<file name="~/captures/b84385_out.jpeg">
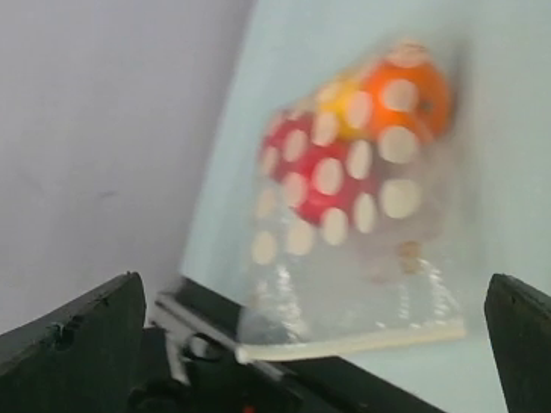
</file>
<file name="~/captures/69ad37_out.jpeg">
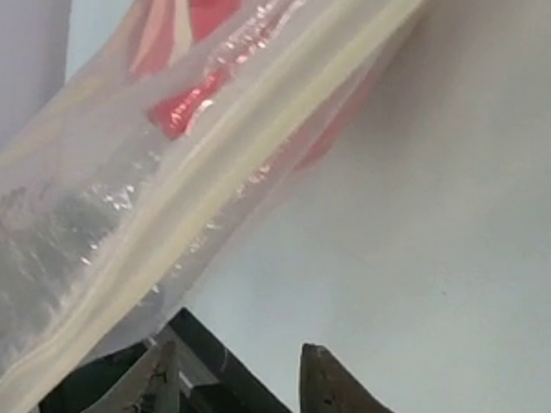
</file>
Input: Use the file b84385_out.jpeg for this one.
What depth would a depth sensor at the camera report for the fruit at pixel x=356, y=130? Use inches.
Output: Approximately 18.1 inches
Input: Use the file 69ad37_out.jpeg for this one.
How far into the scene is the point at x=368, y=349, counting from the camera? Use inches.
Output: Approximately 12.0 inches
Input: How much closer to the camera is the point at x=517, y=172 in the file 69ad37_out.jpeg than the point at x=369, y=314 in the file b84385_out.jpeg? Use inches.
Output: 7.8 inches
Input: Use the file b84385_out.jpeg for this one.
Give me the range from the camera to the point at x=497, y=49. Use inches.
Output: Approximately 17.4 inches
